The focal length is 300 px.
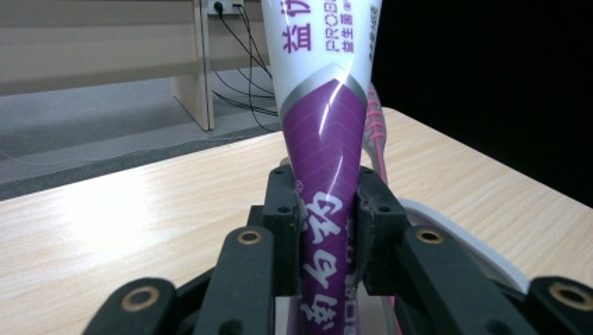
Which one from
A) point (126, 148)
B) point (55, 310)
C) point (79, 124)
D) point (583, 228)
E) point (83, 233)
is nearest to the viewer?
point (55, 310)

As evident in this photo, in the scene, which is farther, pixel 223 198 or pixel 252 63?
pixel 252 63

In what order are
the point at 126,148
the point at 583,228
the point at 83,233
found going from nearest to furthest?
the point at 83,233 → the point at 583,228 → the point at 126,148

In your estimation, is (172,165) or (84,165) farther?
(84,165)

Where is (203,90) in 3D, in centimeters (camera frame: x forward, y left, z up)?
(155.7, 47.1, 39.6)

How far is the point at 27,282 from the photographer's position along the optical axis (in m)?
0.213

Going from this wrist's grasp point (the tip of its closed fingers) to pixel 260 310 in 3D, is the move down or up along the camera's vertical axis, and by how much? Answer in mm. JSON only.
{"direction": "down", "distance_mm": 17}

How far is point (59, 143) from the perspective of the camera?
146.8 centimetres

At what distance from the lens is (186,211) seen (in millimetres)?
287

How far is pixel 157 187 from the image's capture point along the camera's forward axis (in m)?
0.310

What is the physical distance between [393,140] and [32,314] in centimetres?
41.9

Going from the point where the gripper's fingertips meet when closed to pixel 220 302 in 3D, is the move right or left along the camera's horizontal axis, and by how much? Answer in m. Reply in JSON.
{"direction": "left", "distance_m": 0.024}

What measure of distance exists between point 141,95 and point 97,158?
761 mm

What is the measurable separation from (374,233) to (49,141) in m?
1.855

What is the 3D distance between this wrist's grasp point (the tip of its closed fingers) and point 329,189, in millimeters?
27

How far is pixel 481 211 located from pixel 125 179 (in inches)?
15.04

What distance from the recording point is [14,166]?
1.287 m

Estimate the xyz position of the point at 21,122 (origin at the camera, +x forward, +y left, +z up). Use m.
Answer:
(1.586, 1.443, 0.237)

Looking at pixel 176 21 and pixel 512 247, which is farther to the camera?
pixel 176 21

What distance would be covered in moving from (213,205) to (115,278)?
0.102 meters

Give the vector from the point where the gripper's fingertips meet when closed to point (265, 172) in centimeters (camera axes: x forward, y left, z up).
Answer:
(23.9, 4.5, 0.0)

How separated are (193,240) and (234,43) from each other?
1.425 m

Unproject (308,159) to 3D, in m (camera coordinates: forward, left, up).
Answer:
(0.086, -0.004, 0.002)

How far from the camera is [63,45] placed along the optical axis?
114.8 centimetres

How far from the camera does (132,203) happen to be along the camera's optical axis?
287 mm

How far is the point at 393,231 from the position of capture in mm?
74

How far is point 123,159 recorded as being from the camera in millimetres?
1413
